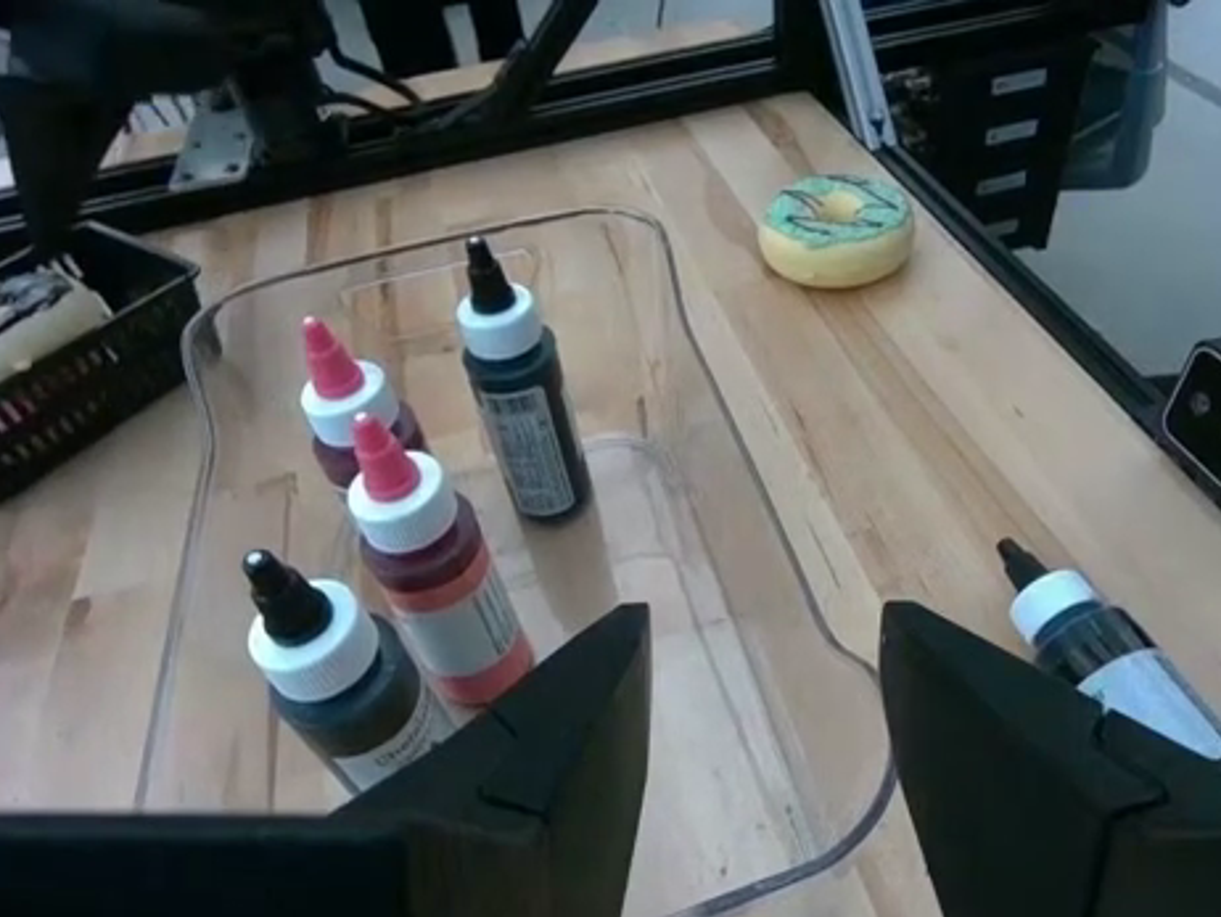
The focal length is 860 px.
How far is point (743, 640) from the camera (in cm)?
31.0
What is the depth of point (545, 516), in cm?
35.4
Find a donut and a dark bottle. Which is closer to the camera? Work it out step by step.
Donut: at (836, 228), depth ≈ 44.4 cm
Dark bottle: at (1090, 643), depth ≈ 26.2 cm
Compare the depths: 26.2 < 44.4
Closer to the camera: dark bottle
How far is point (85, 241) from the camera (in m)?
0.463
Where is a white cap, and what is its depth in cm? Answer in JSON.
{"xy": [313, 669], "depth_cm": 20.5}
